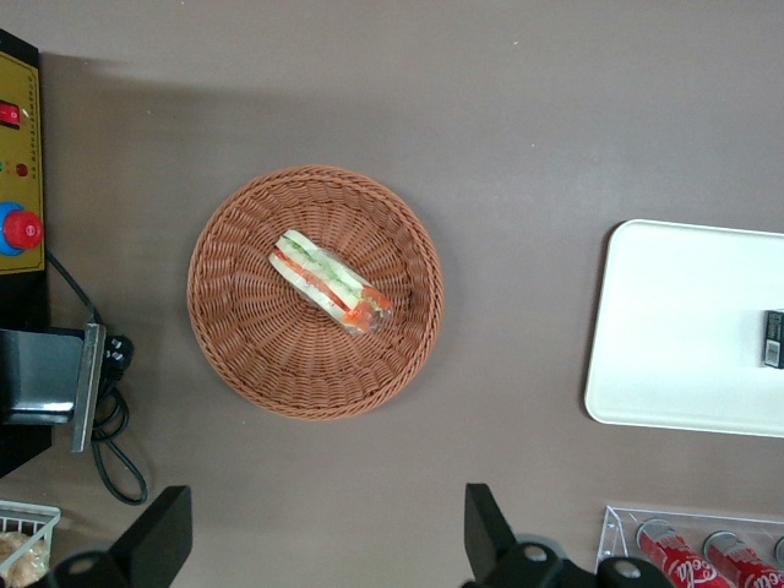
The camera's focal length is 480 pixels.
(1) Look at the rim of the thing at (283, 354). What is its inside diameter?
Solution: 27.4cm.
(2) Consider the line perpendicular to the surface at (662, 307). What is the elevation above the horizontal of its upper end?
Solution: 90°.
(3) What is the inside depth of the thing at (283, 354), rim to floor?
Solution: 4.5cm.
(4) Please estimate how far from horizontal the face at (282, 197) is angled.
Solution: 57°.
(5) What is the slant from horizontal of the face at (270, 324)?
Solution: 2°.
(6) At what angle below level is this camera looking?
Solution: 83°.
